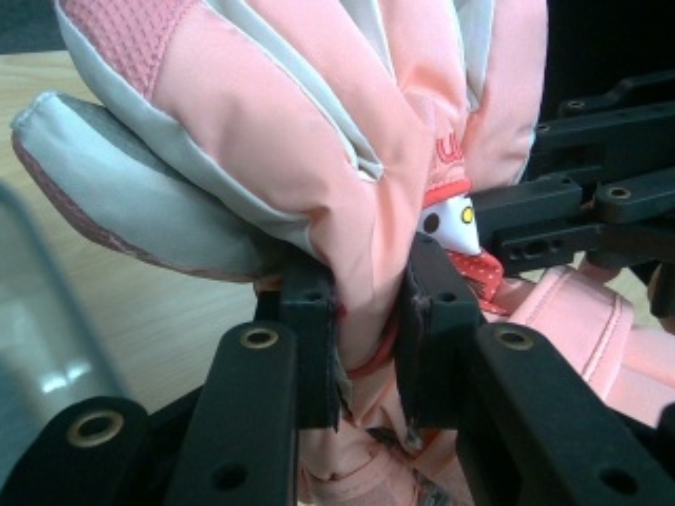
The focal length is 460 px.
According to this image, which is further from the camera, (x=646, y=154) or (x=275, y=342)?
(x=646, y=154)

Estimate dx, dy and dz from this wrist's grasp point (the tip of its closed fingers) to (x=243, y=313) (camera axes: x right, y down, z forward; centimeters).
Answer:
(-6.8, 3.3, 19.5)

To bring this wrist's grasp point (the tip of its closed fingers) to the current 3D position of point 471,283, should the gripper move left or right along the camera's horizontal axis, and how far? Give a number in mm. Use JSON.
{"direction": "right", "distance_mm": 26}

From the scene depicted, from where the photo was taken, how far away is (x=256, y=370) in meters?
0.064

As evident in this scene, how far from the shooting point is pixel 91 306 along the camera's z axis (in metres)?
0.270

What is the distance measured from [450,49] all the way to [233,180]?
0.053m

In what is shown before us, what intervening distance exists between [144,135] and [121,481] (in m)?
0.052

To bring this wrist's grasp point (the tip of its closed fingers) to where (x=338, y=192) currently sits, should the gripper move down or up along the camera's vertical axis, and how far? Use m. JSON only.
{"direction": "up", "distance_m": 0.018}

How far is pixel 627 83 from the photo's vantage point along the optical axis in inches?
6.31

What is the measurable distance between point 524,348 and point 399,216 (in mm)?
32

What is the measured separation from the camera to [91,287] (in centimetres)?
27.6

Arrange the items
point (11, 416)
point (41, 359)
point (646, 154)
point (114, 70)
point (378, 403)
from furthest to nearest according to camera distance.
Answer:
point (41, 359) → point (11, 416) → point (646, 154) → point (378, 403) → point (114, 70)

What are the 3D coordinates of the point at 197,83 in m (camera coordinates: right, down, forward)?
(-0.022, -0.026, 0.069)

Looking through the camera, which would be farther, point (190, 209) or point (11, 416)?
point (11, 416)

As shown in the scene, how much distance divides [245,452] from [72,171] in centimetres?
5.3

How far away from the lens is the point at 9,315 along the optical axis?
247mm

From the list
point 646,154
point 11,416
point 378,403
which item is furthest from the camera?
point 11,416

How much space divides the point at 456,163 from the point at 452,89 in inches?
0.61

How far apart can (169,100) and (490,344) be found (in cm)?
6.2

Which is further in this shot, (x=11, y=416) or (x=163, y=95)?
(x=11, y=416)

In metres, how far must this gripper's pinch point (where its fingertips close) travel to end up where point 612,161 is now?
0.096

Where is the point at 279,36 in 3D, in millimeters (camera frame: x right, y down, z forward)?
(-10, -36, 76)

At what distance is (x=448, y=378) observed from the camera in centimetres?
7.8

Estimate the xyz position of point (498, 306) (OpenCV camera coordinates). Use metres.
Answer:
(0.036, 0.012, 0.105)

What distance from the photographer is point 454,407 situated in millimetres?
81

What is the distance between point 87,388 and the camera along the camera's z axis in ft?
0.802

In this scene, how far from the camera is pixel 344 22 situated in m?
0.081
